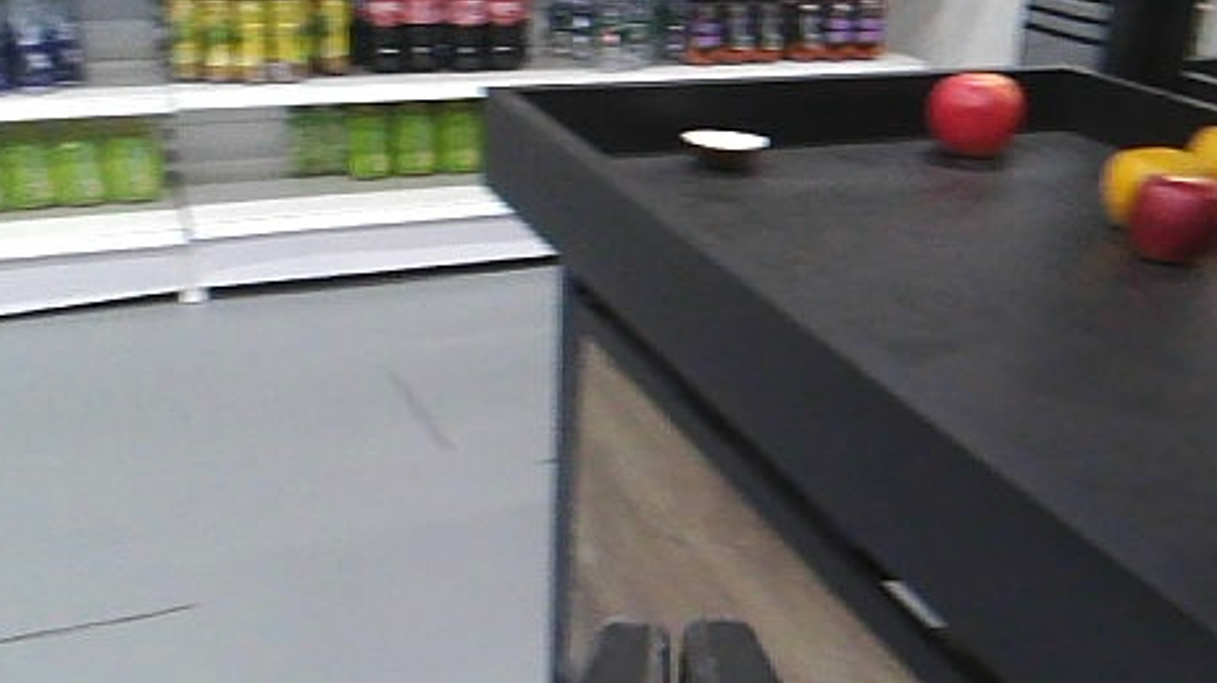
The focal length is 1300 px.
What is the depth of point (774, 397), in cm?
78.5
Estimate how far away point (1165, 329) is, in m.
0.951
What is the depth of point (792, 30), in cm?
324.8
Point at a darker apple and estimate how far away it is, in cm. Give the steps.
Position in the image: (1178, 216)
Edge pixels: (1177, 177), (1177, 264)
Apparent span = 264 - 177 = 87 px
True span ≈ 7.2 cm
Distance = focal length × true span / apparent span = 1300 × 7.2 / 87 = 107.6 cm
